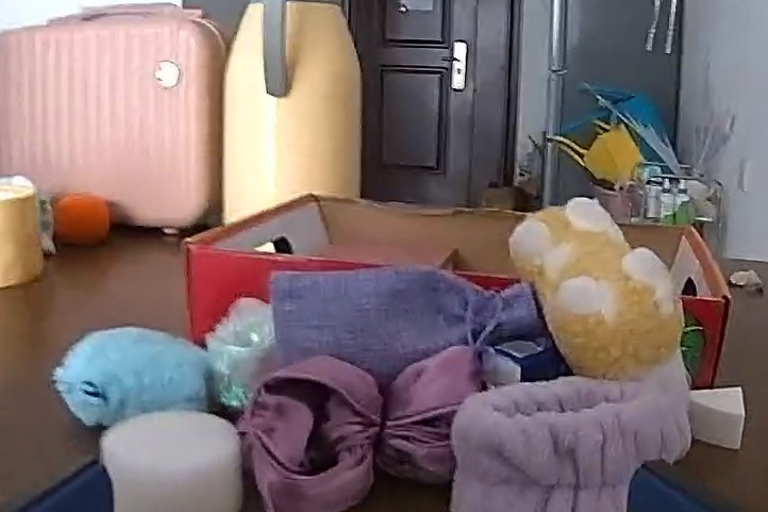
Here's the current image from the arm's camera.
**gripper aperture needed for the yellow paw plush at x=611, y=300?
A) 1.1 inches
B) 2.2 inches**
B

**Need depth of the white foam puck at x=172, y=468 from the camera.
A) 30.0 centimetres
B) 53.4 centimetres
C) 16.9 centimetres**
A

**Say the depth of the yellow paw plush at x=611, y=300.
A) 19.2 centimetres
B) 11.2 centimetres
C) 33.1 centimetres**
C

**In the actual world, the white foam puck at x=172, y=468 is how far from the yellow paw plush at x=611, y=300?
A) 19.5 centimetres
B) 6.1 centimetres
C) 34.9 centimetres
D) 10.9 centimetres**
A

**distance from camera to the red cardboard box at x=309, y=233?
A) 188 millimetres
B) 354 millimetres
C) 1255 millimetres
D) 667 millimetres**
D

